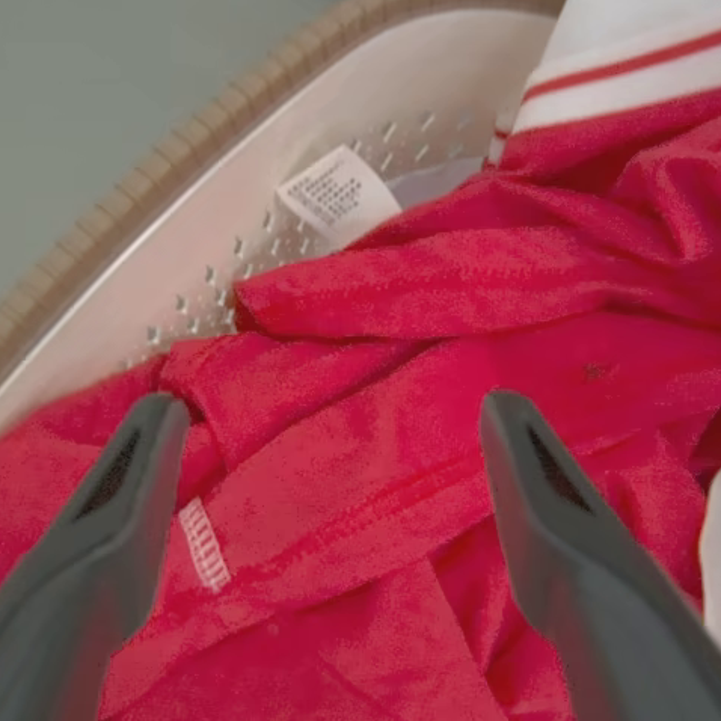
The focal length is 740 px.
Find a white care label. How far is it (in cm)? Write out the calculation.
Pixel: (335, 192)
Edge pixels: (304, 221), (376, 173)
Apparent span = √((376 - 304)² + (221 - 173)²) = 87 px
Real span ≈ 2.9 cm
Depth = focal length · real span / apparent span = 740 · 2.9 / 87 = 24.7 cm
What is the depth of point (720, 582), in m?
0.171
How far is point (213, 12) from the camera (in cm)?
39.9
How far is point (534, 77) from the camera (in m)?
0.209
